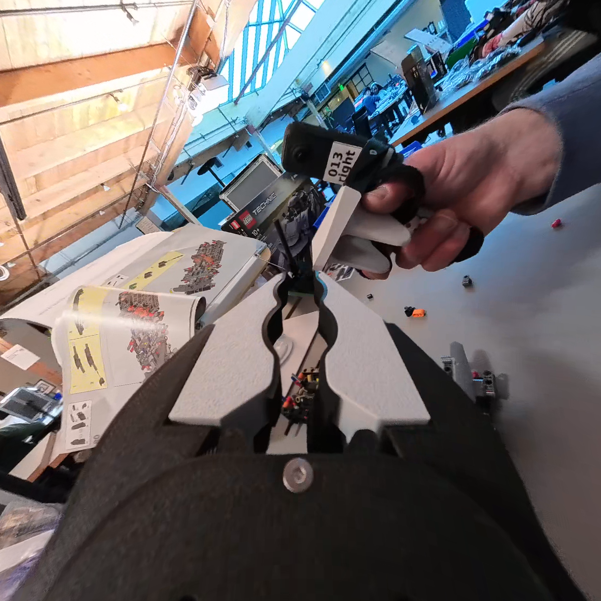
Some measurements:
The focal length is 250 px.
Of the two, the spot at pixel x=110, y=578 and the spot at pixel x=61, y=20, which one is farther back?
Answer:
spot at pixel x=61, y=20
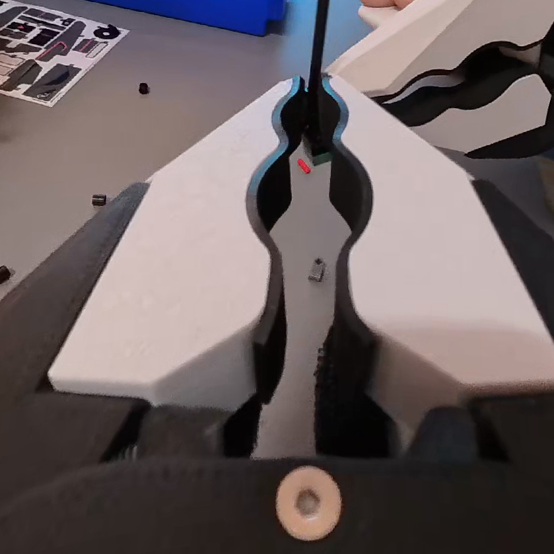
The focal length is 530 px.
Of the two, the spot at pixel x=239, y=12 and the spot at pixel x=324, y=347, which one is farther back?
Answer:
spot at pixel x=239, y=12
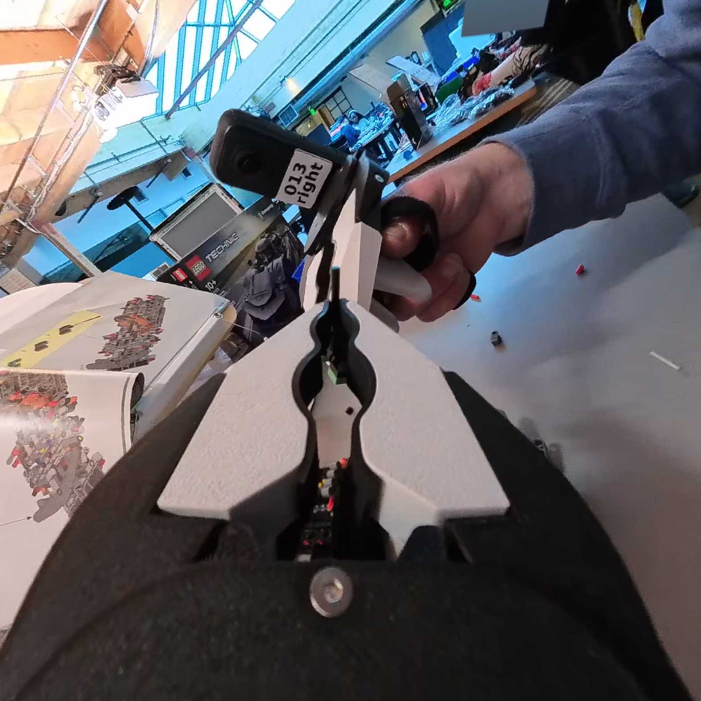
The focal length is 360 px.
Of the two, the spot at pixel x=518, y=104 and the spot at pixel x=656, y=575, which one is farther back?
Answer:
spot at pixel x=518, y=104
